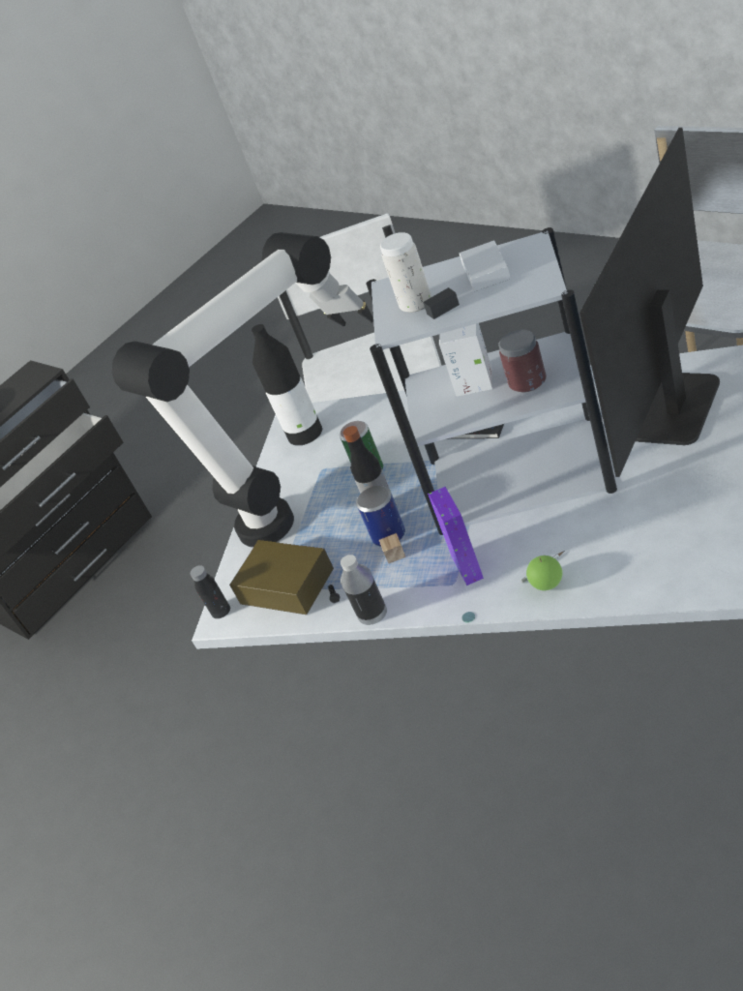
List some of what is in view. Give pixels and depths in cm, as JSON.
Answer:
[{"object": "box", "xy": [456, 535], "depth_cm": 204.2}, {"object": "bottle", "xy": [284, 388], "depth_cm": 250.9}]

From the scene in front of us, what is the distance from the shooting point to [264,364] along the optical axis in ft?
8.099

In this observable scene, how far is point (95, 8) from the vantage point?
15.718 feet

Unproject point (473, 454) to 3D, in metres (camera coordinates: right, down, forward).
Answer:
(0.220, -0.089, 2.389)

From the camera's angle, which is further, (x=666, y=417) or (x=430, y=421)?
(x=666, y=417)

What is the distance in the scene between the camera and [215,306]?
7.101ft

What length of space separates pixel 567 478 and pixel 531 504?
9.5 centimetres

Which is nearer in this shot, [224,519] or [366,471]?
[366,471]

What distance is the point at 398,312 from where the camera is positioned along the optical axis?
202.0 cm

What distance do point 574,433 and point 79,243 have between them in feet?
10.944

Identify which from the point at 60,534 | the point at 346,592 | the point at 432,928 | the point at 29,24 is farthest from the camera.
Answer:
the point at 29,24

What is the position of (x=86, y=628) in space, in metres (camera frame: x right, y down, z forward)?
(-0.966, 0.451, 3.760)

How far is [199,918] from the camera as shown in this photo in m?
2.812

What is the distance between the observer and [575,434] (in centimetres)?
233.7

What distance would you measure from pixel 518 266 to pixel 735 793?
1405 millimetres

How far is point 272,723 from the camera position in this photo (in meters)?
3.208

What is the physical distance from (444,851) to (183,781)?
0.828 metres

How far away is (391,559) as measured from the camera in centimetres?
223.0
